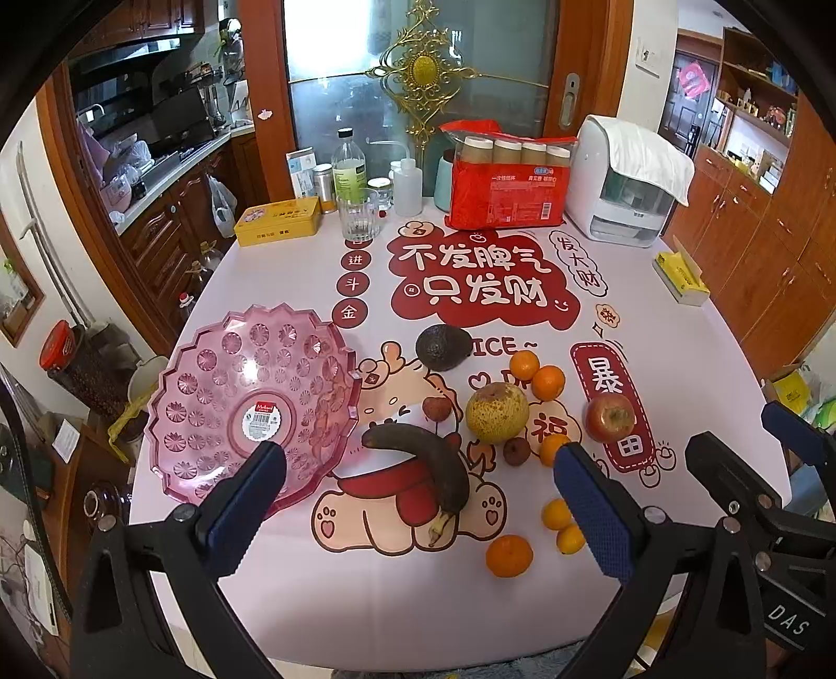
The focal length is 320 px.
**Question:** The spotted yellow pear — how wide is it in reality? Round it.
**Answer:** approximately 7 centimeters

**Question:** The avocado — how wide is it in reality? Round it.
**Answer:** approximately 7 centimeters

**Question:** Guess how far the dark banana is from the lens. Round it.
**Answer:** approximately 32 centimeters

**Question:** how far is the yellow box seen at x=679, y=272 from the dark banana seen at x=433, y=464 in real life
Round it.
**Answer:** approximately 66 centimeters

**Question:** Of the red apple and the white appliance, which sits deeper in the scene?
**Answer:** the white appliance

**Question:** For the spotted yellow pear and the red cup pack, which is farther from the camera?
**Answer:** the red cup pack

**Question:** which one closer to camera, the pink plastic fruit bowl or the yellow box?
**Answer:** the pink plastic fruit bowl

